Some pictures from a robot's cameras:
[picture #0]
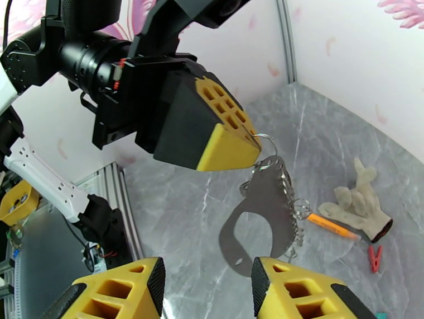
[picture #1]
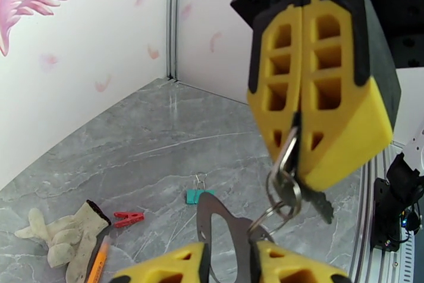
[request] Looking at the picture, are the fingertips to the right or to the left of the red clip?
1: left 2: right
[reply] 2
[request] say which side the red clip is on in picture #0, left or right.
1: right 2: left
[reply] 1
